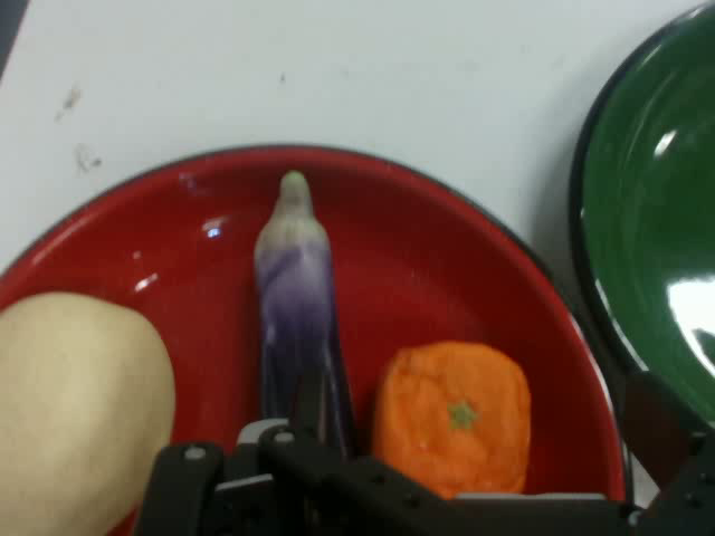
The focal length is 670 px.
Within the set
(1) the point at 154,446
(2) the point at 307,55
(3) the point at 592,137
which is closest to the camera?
(1) the point at 154,446

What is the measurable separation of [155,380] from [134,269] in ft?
0.23

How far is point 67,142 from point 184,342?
121 millimetres

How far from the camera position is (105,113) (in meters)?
0.33

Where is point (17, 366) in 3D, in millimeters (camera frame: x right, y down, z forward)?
(-105, 31, 211)

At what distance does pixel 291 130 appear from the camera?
31.3 centimetres

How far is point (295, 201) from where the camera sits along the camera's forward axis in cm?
26.3

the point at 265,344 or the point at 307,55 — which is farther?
the point at 307,55

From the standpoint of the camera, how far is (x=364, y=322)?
0.27 m

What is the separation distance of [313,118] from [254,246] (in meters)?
0.07

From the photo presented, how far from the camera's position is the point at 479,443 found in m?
0.20

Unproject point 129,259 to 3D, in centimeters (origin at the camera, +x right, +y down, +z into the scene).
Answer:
(-9.5, -0.3, 28.1)

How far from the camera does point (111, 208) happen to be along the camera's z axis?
0.27 metres

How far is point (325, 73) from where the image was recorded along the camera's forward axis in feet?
1.06

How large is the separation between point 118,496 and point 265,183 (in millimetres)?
129

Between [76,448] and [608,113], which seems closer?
[76,448]

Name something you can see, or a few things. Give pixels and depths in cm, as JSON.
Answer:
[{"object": "orange fruit", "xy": [454, 415], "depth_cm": 20.5}, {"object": "purple eggplant", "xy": [294, 300], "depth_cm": 24.2}]

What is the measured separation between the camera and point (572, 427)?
22.7 cm
